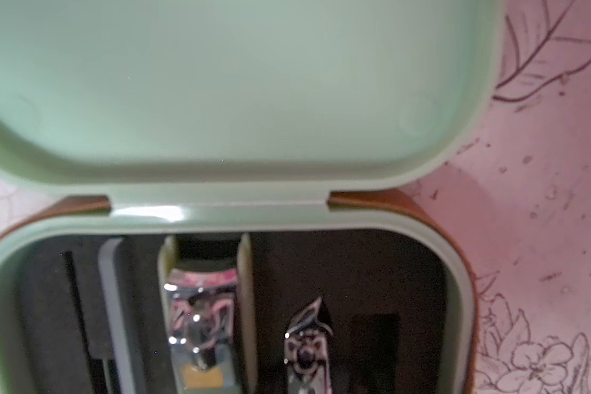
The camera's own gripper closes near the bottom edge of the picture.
- vertical TCP jog to the clipper at (305, 356) in wrist frame (cm): 1.5 up
- lateral and vertical TCP move to the open case at (463, 339) (cm): 3.3 to the right, 2.2 up
- the clipper at (305, 356) side-to-side offset relative to the gripper (cm): 0.3 to the left
